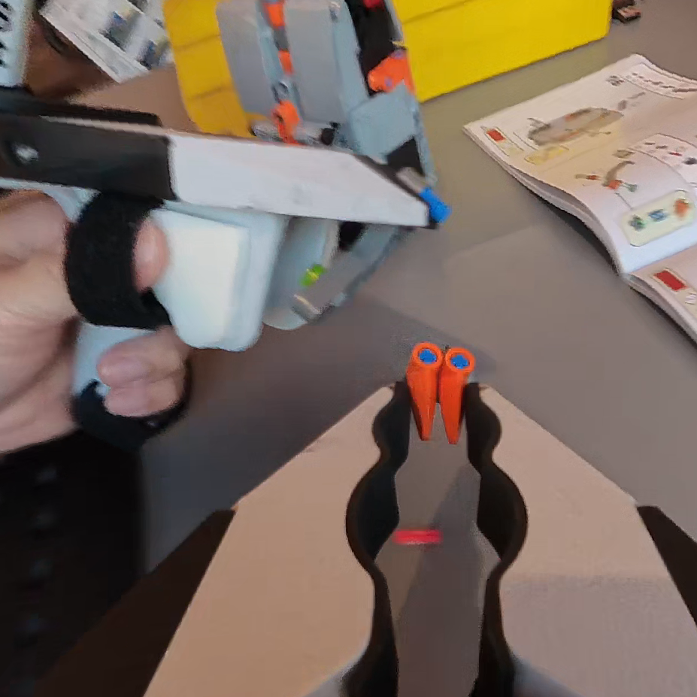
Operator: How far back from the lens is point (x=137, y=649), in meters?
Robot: 0.073
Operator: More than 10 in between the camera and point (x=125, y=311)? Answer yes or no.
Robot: no
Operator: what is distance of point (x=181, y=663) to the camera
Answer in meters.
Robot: 0.070
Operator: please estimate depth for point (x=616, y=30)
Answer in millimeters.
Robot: 439
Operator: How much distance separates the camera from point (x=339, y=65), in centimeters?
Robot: 27.2
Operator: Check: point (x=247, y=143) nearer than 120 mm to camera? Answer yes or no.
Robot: no
